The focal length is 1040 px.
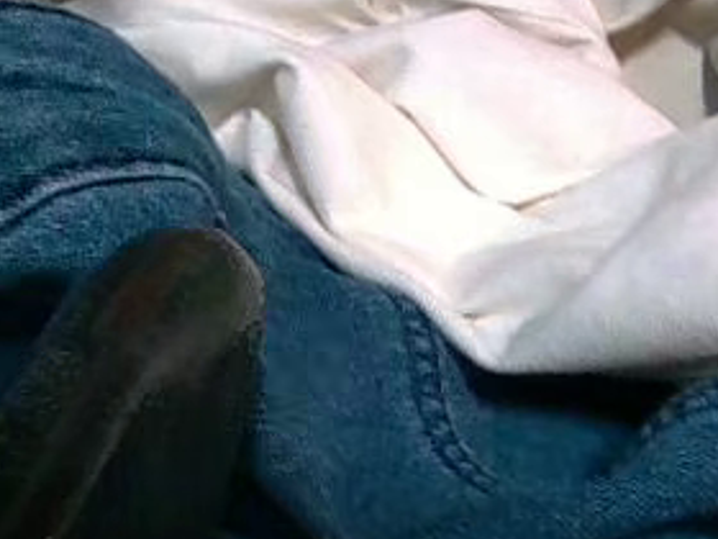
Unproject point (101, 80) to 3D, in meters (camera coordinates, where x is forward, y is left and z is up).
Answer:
(0.126, 0.030, 0.022)

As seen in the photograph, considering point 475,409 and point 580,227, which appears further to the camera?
point 580,227

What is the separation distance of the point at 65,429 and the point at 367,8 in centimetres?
20.0

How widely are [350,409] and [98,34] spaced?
5.8cm

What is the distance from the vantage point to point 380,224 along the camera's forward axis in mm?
183

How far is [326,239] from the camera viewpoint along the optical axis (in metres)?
0.176

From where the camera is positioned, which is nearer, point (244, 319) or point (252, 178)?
point (244, 319)

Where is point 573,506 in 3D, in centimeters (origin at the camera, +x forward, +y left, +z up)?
(12.3, -2.6, -2.8)

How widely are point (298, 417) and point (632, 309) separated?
1.80 inches

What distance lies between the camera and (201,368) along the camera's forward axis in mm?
86

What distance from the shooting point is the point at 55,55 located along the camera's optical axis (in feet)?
0.409

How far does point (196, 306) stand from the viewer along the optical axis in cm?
8.9

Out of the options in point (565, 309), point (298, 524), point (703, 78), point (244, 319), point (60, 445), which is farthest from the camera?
point (703, 78)

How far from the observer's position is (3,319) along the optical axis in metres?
0.124

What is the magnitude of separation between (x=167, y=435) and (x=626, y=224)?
0.376ft

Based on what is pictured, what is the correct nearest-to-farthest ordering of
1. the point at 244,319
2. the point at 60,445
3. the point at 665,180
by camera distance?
the point at 60,445
the point at 244,319
the point at 665,180

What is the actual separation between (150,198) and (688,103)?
18.5cm

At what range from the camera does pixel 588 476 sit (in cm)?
14.1

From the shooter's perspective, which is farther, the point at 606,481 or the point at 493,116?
the point at 493,116

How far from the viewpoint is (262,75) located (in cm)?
19.6

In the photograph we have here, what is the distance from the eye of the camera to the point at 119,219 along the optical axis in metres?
0.115

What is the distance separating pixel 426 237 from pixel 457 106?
37 millimetres

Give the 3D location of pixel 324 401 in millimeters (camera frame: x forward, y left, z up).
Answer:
(140, 4, -17)
